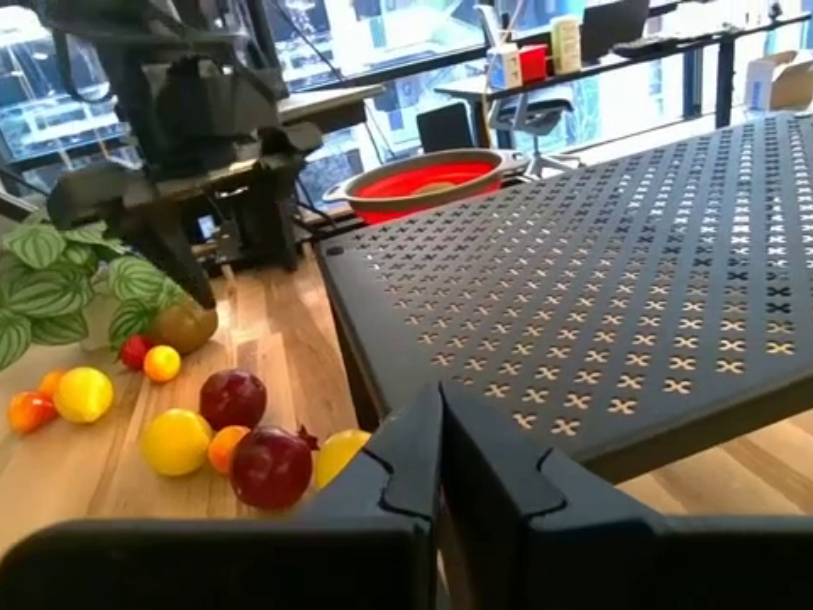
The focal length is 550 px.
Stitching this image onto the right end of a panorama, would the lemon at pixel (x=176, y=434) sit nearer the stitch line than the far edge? yes
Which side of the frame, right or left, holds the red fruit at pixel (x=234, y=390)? left
